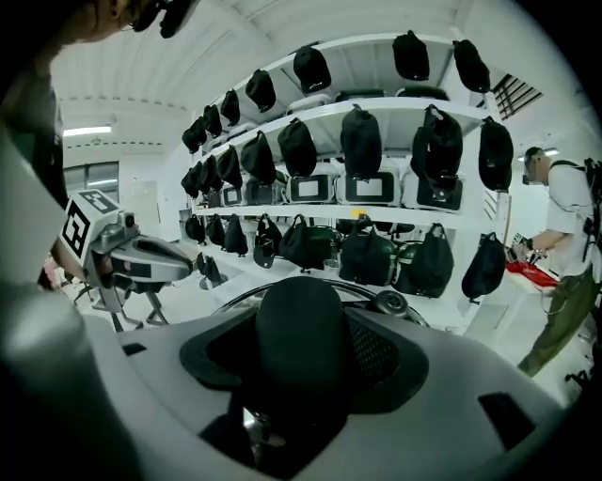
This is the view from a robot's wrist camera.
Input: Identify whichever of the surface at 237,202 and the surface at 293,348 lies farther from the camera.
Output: the surface at 237,202
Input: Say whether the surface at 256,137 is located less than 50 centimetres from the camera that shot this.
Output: no
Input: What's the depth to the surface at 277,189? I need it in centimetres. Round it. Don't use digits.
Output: eighty-five centimetres
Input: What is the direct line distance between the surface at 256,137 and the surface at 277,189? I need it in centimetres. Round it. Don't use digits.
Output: thirty-three centimetres
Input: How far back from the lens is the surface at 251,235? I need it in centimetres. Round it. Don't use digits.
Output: one hundred one centimetres
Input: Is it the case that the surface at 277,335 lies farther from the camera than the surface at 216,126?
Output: no
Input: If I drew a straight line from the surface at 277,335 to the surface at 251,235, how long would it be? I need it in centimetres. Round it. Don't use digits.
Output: ninety-nine centimetres
